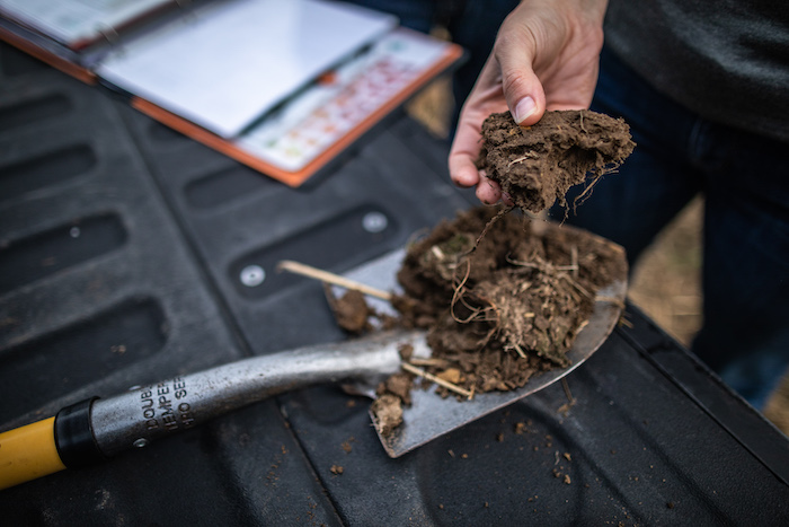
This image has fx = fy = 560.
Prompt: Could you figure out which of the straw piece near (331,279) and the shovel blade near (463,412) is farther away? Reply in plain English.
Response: Of the straw piece near (331,279) and the shovel blade near (463,412), the camera is farther from the straw piece.

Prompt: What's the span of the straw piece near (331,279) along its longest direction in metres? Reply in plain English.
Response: The longest measurement of the straw piece near (331,279) is around 0.097 meters.

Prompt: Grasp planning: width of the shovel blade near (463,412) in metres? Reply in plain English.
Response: From the image, the width of the shovel blade near (463,412) is estimated at 0.178 meters.

